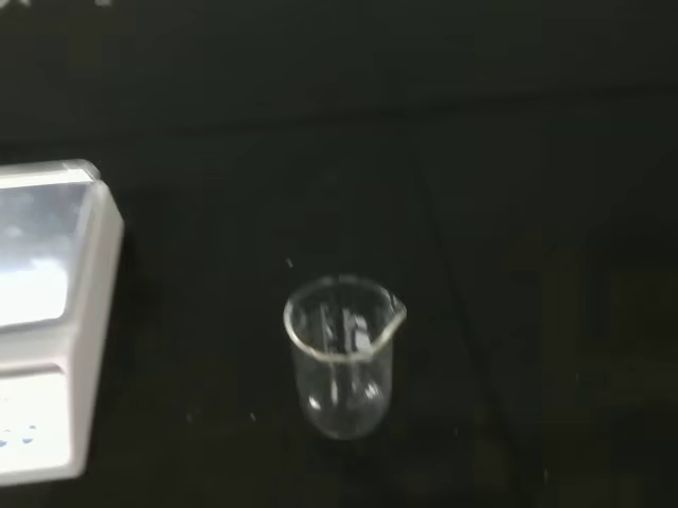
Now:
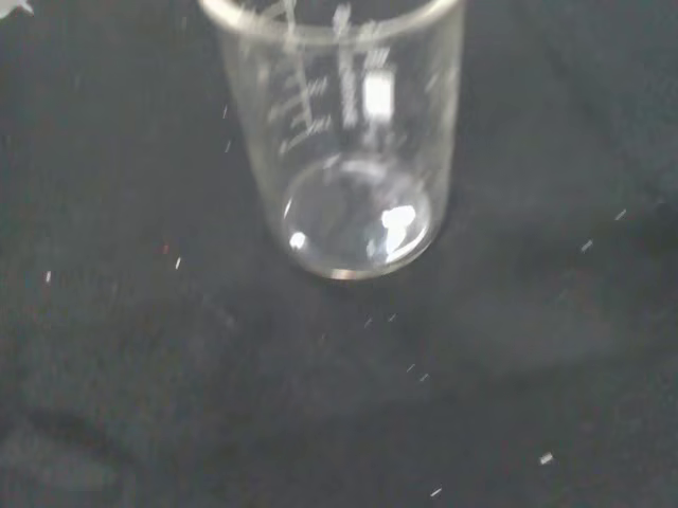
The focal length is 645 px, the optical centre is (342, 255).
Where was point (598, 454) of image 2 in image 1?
out of view
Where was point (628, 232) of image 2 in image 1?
[475, 428]
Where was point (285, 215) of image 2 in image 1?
[305, 403]
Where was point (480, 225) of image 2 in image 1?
[403, 414]
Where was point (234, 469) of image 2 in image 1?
out of view
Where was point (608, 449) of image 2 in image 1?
out of view
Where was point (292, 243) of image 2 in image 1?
[307, 415]
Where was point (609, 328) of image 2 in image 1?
[454, 478]
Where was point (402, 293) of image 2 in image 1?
[358, 447]
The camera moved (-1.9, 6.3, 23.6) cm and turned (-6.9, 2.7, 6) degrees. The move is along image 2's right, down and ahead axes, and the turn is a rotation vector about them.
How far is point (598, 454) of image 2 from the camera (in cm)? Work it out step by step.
Same point in image 1: out of view, so can't triangulate
Estimated depth: about 18.4 cm
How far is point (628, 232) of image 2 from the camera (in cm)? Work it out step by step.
Same point in image 1: (475, 428)
Lens distortion: small
With the camera's turn undone = (475, 428) rotated by (6.9, -2.7, -6) degrees = (454, 333)
Shift in x = 454 - 628 = -174 px
Pixels from centre = 454 - 342 = 112 px
Depth = (focal length * move right - pixels from centre * move ahead) / shift = (645 * (-1.9) - 112 * 23.6) / (-174) = (-1225.5 - 2643.2) / (-174) = -3868.7 / (-174) = 22.2 cm
